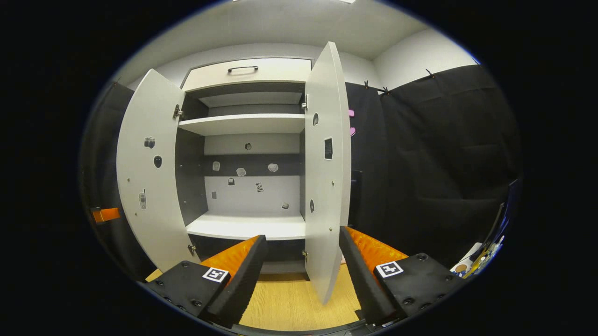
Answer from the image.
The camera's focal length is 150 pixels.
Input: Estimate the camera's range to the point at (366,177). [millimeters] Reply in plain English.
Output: The range from the camera to the point at (366,177) is 303 mm.
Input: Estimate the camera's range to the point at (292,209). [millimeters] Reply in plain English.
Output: The range from the camera to the point at (292,209) is 216 mm.
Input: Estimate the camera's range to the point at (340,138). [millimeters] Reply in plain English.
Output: The range from the camera to the point at (340,138) is 63 mm.
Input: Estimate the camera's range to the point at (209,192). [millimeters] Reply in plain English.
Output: The range from the camera to the point at (209,192) is 188 mm.
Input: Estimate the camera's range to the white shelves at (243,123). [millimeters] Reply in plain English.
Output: The range from the camera to the white shelves at (243,123) is 142 mm.
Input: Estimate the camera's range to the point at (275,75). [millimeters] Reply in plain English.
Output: The range from the camera to the point at (275,75) is 119 mm.
